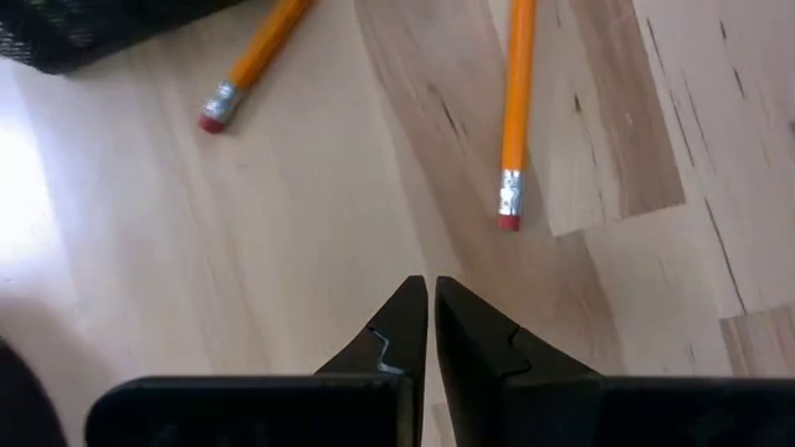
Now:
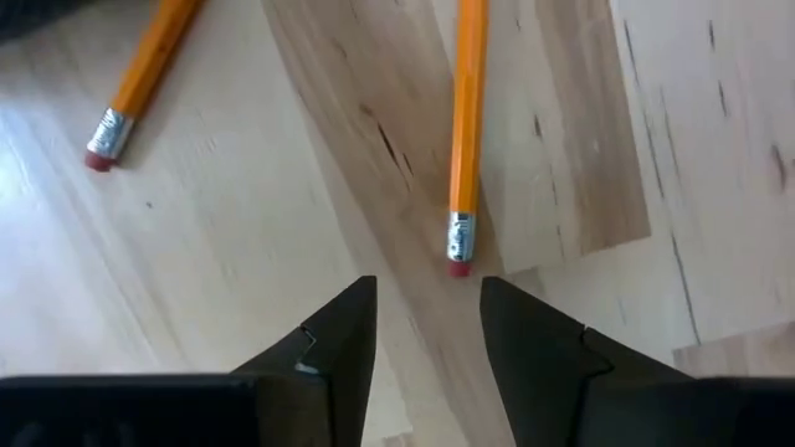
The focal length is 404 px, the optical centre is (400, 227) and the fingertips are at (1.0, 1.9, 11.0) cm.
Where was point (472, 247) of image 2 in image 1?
[522, 203]
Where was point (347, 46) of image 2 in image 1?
[420, 40]
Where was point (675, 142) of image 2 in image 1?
[699, 114]
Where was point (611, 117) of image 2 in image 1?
[641, 93]
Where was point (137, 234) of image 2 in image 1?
[227, 191]
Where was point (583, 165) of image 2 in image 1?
[618, 135]
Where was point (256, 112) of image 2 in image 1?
[342, 92]
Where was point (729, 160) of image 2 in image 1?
[750, 133]
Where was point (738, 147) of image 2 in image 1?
[757, 121]
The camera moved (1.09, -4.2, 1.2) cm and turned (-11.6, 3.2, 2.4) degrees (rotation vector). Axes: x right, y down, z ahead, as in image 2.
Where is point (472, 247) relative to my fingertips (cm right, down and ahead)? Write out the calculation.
Same point in image 1: (522, 203)
Lens distortion: small
With the camera's turn undone = (522, 203) rotated by (11.6, -3.2, -2.4) degrees = (499, 115)
Disparity in y = 115 − 247 = -132 px
Pixels from centre = 115 − 227 = -112 px
Depth = (focal length × move down − pixels from centre × move ahead) ÷ disparity = (404 × (-4.2) − (-112) × 1.2) ÷ (-132) = (-1696.8 − (-134.4)) ÷ (-132) = -1562.4 ÷ (-132) = 11.8 cm
Right of the camera = (x − centre x) × depth ÷ focal length = (472 − 400) × 11.8 ÷ 404 = 2.1 cm
Down from the camera = (y − centre y) × depth ÷ focal length = (247 − 227) × 11.8 ÷ 404 = 0.6 cm
Offset = (right, down, depth) − fingertips = (2.1, 0.6, 11.8) − (1.0, 1.9, 11.0) = (1.1, -1.3, 0.8) cm
Between the fingers? maybe
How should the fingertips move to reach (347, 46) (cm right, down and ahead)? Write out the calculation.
Same point in image 1: (420, 40)
Lens distortion: small
With the camera's turn undone = (420, 40) rotated by (11.6, -3.2, -2.4) degrees = (388, -71)
Disparity in y = -71 − 46 = -117 px
Pixels from centre = -71 − 227 = -298 px
Depth = (focal length × move down − pixels from centre × move ahead) ÷ disparity = (404 × (-4.2) − (-298) × 1.2) ÷ (-117) = (-1696.8 − (-357.6)) ÷ (-117) = -1339.2 ÷ (-117) = 11.4 cm
Right of the camera = (x − centre x) × depth ÷ focal length = (347 − 400) × 11.4 ÷ 404 = -1.5 cm
Down from the camera = (y − centre y) × depth ÷ focal length = (46 − 227) × 11.4 ÷ 404 = -5.1 cm
Offset = (right, down, depth) − fingertips = (-1.5, -5.1, 11.4) − (1.0, 1.9, 11.0) = (-2.5, -7.0, 0.4) cm
Between the fingers? no
